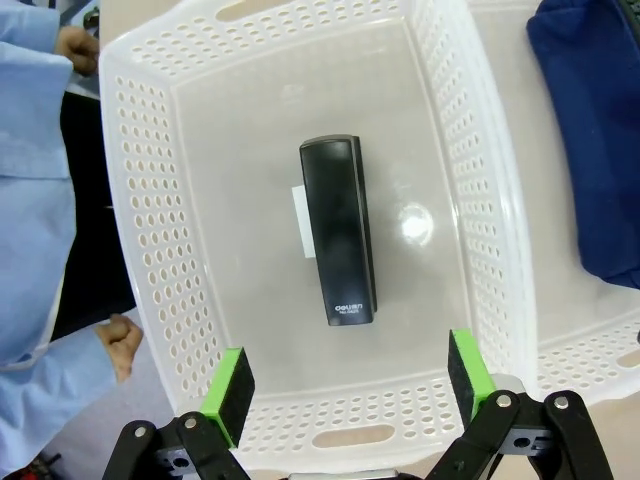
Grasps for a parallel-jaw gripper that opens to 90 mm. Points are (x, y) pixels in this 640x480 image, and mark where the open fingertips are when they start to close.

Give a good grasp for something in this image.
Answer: [[302, 238], [383, 229]]

